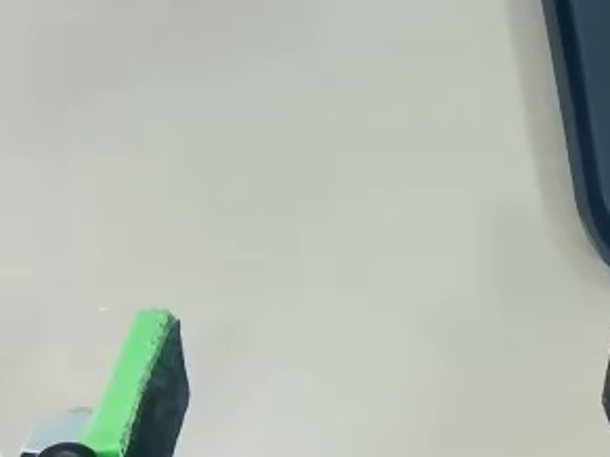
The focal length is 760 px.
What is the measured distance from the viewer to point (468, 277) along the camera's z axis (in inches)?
12.80

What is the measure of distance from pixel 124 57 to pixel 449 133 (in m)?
0.14

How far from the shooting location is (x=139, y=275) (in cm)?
34.6

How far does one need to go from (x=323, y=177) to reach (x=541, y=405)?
14.9cm

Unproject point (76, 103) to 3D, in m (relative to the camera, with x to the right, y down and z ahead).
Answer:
(-0.103, -0.053, 0.325)

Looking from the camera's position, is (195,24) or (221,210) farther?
(221,210)

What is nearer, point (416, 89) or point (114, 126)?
point (416, 89)

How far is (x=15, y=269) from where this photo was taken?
0.35 meters

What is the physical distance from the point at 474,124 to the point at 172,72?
129 millimetres

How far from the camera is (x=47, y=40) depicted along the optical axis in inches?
12.54

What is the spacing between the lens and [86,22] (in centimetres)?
31.3

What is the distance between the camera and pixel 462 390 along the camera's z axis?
343mm

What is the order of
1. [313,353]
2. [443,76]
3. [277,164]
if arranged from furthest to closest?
[313,353] > [277,164] > [443,76]

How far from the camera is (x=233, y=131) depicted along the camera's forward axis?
1.047 feet

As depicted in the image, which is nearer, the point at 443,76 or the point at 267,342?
the point at 443,76

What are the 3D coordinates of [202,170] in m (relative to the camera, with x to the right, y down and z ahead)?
(-0.045, -0.024, 0.326)

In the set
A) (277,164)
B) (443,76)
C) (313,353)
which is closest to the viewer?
(443,76)

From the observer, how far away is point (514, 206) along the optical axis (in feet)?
1.03

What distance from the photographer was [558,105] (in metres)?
0.30

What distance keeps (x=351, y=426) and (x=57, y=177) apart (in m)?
0.18

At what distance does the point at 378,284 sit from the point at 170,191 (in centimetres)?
9.9

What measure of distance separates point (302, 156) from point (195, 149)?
4.7 cm

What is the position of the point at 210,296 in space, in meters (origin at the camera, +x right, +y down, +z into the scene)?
(-0.043, 0.031, 0.344)
